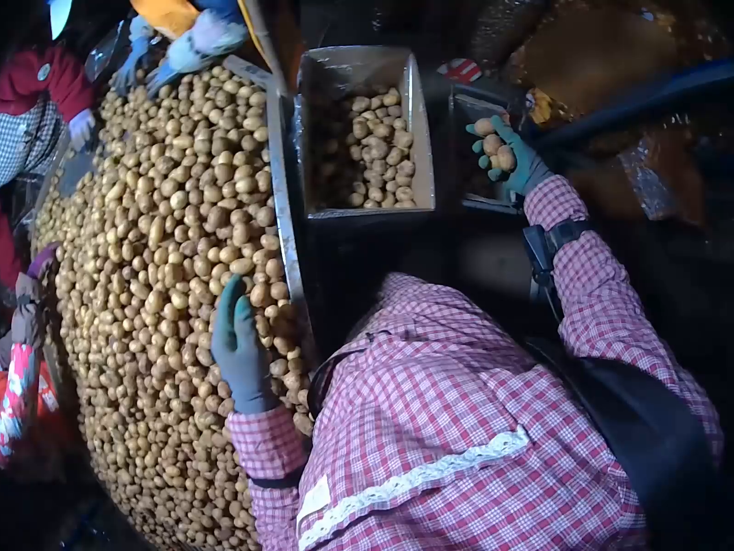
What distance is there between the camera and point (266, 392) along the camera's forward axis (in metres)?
0.312

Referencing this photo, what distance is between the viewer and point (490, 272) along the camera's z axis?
1313 mm

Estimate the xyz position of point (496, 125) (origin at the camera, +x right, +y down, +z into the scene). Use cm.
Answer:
(20.9, -24.9, 38.2)

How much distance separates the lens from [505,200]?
64.4 centimetres

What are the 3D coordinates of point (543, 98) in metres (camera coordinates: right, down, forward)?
(0.782, -0.811, 0.905)

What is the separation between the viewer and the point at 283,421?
0.309 m

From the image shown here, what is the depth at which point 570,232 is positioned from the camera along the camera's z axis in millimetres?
315

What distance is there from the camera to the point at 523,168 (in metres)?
0.376

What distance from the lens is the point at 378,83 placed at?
630 millimetres

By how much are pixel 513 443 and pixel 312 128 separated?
699 millimetres

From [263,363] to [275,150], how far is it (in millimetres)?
365

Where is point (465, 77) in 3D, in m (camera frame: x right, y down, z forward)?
(0.506, -1.061, 1.164)

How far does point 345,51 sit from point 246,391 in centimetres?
66.3

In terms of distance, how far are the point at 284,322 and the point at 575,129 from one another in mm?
1356

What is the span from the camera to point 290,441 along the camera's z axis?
308mm

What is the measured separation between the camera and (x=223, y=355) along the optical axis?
0.303 meters
